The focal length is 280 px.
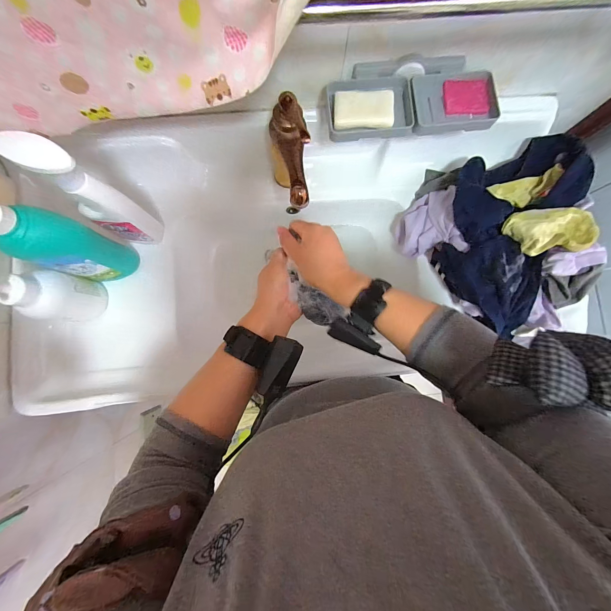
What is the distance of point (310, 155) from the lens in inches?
23.41

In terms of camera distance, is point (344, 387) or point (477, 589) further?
point (344, 387)

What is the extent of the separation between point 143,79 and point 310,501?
42.4 centimetres

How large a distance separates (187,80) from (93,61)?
8.6 centimetres

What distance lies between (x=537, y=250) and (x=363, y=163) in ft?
1.199

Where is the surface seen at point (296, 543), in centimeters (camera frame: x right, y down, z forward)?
(-0.6, 14.8, 17.5)

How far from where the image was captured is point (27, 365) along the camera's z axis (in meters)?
0.494

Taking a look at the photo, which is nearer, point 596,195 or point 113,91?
point 113,91

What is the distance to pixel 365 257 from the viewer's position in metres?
0.733

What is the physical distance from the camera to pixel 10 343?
49.1cm

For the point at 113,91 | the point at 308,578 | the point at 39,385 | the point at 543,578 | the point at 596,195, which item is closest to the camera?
the point at 543,578

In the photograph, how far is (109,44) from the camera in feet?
0.858

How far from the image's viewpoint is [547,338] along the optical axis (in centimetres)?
20.3

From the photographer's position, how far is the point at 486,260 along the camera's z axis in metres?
0.494

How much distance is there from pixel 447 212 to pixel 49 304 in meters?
0.689

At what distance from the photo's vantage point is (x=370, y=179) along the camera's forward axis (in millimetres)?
613

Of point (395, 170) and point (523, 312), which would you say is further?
point (395, 170)

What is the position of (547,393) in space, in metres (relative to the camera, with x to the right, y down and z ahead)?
(0.163, 0.059, 0.189)

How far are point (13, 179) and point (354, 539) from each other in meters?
0.745

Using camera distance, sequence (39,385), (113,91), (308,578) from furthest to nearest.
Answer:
(39,385) → (113,91) → (308,578)

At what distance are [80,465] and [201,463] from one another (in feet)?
1.917

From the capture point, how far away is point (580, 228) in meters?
0.489

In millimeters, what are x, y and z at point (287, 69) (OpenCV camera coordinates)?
(-28, -375, 447)
